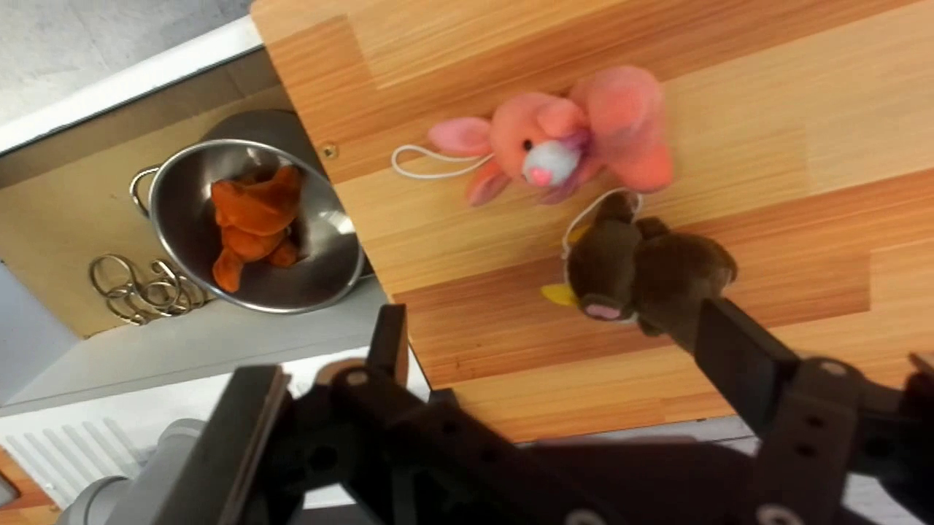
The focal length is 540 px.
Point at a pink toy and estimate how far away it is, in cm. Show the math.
Pixel: (552, 137)
Endpoints: (451, 153), (663, 125)
Span in pixels = sqrt((663 - 451)^2 + (153 - 125)^2) = 214 px
True span: about 7.8 cm
Distance from the camera = focal length * true span / span in pixels = 540 * 7.8 / 214 = 19.7 cm
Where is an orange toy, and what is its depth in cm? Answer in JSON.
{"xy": [254, 206], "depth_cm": 30.3}
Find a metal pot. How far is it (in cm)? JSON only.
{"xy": [257, 143], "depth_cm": 26.6}
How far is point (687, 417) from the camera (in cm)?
27.1
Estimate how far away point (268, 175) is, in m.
0.319
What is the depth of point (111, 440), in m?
0.355
